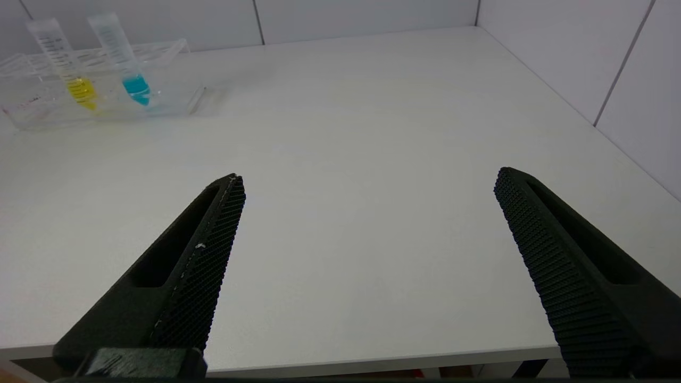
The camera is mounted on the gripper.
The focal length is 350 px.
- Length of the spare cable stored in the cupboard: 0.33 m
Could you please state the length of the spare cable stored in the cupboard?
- The spare cable is 0.33 m long.
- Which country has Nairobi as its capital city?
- Kenya
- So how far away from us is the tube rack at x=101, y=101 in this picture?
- 18.6 in
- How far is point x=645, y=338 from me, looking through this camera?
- 2.4 in
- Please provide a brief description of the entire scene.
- Two dark, ridged gripper fingers extend over a mostly empty white table. Towards the back left, a clear plastic rack holds two tubes, one with yellow contents and the other with blue. Pale panels stand behind the table and along its right side.
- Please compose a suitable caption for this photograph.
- An open gripper faces a white table with two tubes in a clear rack.
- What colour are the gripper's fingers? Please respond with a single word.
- Black
